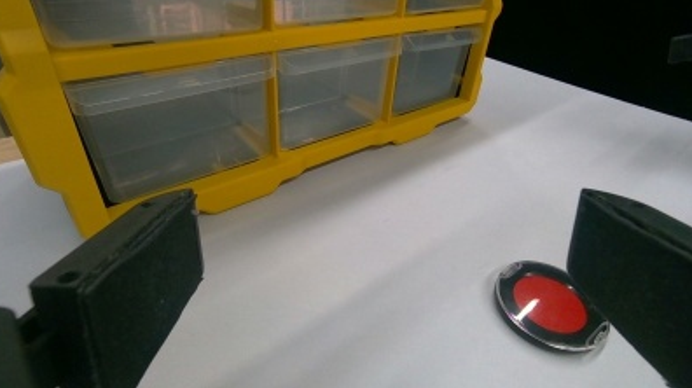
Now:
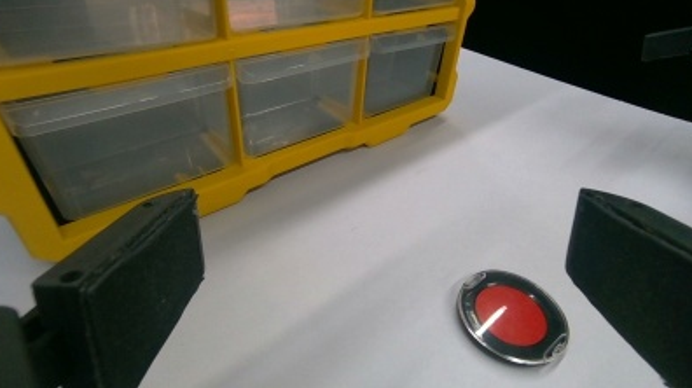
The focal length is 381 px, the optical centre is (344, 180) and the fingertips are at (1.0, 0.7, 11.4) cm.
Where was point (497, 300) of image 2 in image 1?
[535, 289]
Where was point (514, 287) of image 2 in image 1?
[552, 278]
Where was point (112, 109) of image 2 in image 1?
[163, 93]
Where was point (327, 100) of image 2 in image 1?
[355, 99]
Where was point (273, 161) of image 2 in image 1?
[306, 154]
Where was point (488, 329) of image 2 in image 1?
[528, 316]
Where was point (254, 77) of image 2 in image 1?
[295, 69]
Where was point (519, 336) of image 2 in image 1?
[560, 324]
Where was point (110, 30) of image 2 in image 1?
[164, 19]
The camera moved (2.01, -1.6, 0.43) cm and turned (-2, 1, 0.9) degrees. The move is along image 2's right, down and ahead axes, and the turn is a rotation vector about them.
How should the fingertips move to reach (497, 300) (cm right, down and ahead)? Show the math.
Match in image 1: (535, 289)
Lens distortion: small
Without the rotation = (535, 289) rotated by (2, -1, -0.9) degrees = (527, 271)
Parallax in x = 527 - 497 = 30 px
Pixels from centre = 527 - 344 = 183 px
Depth = (focal length · move right - pixels from centre · move ahead) / parallax = (381 · 2.01 - 183 · 0.43) / 30 = (765.81 - 78.69) / 30 = 687.12 / 30 = 22.9 cm
Right of the camera = (x - centre x) · depth / focal length = (497 - 344) · 22.9 / 381 = 9.2 cm
Down from the camera = (y - centre y) · depth / focal length = (300 - 180) · 22.9 / 381 = 7.2 cm
Offset = (right, down, depth) - fingertips = (9.2, 7.2, 22.9) - (1.0, 0.7, 11.4) = (8.2, 6.5, 11.5) cm
If I closed now, would that point be between the fingertips? no
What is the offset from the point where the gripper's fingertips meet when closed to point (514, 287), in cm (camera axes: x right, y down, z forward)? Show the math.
Match in image 1: (552, 278)
Lens distortion: small
Without the rotation = (552, 278) rotated by (2, -1, -0.9) degrees = (543, 260)
Parallax in x = 543 - 514 = 29 px
Pixels from centre = 543 - 344 = 199 px
Depth = (focal length · move right - pixels from centre · move ahead) / parallax = (381 · 2.01 - 199 · 0.43) / 29 = (765.81 - 85.57) / 29 = 680.24 / 29 = 23.5 cm
Right of the camera = (x - centre x) · depth / focal length = (514 - 344) · 23.5 / 381 = 10.5 cm
Down from the camera = (y - centre y) · depth / focal length = (287 - 180) · 23.5 / 381 = 6.6 cm
Offset = (right, down, depth) - fingertips = (10.5, 6.6, 23.5) - (1.0, 0.7, 11.4) = (9.5, 5.9, 12.1) cm
If I closed now, would that point be between the fingertips? no
